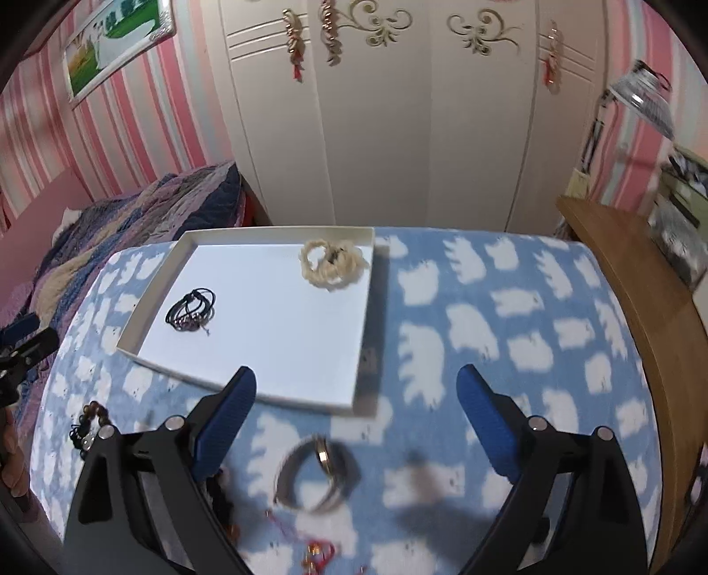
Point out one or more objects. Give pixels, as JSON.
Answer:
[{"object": "metal bangle", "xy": [317, 473]}]

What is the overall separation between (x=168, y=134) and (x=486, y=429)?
2342 mm

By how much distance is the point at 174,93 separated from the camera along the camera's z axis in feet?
3.802

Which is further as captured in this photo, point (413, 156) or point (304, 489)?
point (413, 156)

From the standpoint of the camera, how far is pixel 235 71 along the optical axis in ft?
2.339

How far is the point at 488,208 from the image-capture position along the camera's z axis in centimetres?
113.1

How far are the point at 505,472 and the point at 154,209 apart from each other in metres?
1.602

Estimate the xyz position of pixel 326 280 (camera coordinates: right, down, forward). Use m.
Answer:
(-0.038, -0.015, 0.366)

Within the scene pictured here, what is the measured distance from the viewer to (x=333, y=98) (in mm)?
839

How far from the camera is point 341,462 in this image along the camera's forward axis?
226 millimetres

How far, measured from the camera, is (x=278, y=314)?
34.3 centimetres

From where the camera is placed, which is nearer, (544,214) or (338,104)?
(338,104)

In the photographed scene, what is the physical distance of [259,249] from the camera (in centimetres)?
42.9

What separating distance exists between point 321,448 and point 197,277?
343 mm

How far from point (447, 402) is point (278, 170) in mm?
1150

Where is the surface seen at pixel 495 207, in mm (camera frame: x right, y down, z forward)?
(664, -394, 1116)

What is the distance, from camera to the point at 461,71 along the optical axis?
0.694 m

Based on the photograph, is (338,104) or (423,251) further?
(338,104)
